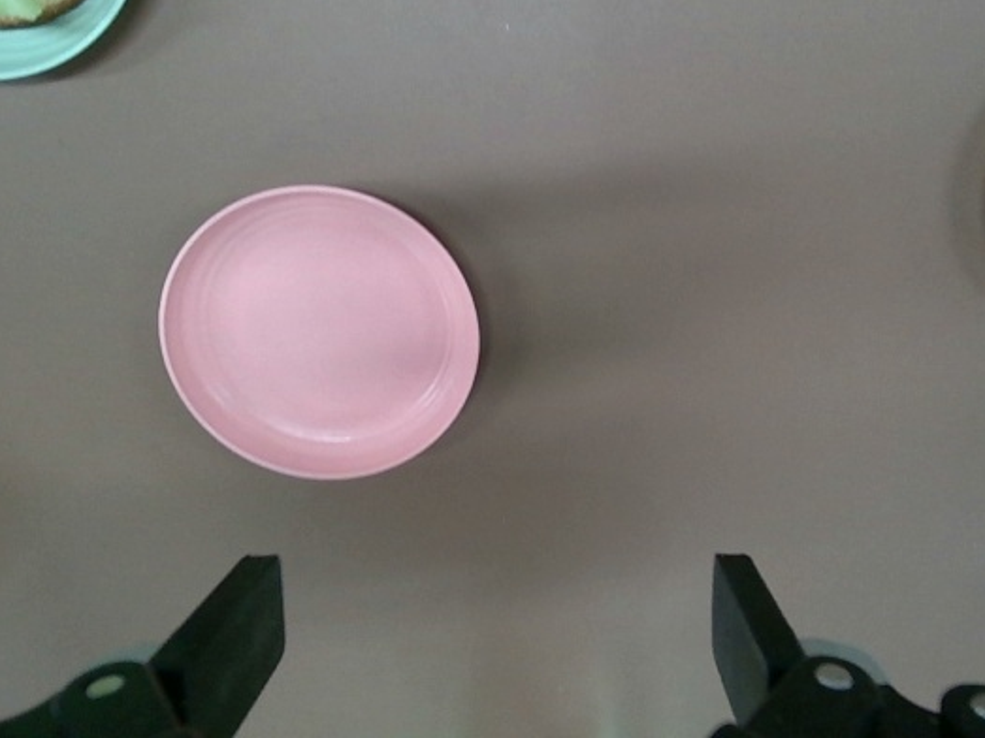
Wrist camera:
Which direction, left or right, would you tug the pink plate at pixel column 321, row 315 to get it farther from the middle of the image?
left
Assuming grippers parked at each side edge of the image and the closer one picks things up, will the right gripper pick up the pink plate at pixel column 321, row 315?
no
